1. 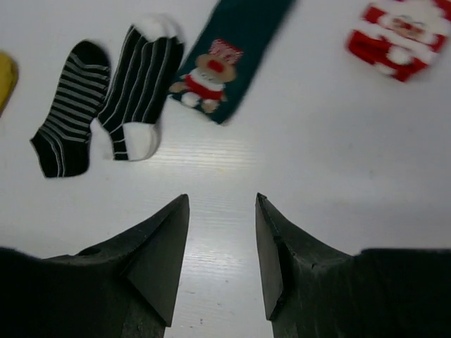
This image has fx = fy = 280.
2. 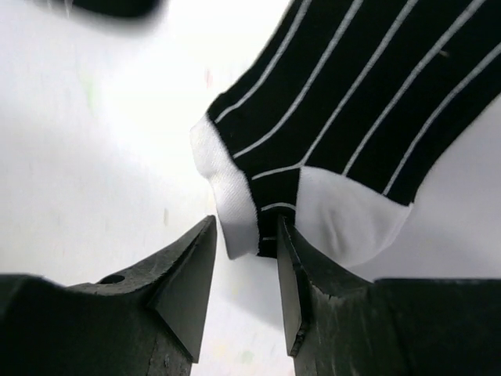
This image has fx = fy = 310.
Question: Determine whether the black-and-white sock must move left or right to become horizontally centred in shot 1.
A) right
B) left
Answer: A

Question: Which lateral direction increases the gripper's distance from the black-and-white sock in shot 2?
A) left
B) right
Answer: A

